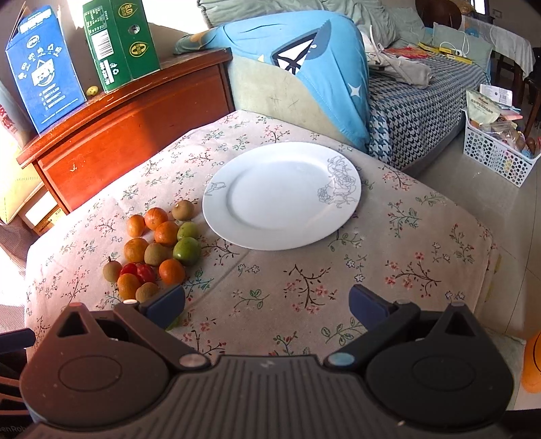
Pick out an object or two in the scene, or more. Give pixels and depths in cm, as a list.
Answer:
- empty white plate (280, 195): 32.3 cm

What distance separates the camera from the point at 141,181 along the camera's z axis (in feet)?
1.39

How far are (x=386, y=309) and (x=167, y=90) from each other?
0.52m

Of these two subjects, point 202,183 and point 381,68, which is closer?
point 202,183

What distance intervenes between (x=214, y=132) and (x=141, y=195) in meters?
0.20

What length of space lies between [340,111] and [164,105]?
1.134 feet

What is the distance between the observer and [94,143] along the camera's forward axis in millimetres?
388

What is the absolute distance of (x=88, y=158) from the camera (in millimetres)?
392

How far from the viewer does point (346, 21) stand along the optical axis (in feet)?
0.89

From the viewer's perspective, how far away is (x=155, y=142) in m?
0.48

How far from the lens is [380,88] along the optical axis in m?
0.46

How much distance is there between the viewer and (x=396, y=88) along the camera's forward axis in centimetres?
48.8

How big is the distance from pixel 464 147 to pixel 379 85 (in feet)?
2.48

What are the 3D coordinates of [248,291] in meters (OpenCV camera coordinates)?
(-0.022, 0.071, 0.241)

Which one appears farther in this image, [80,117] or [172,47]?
[172,47]

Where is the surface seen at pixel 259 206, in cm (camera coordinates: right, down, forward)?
(-1.3, -1.7, 31.7)

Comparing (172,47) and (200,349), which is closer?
(200,349)

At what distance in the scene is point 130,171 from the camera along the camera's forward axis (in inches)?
17.95
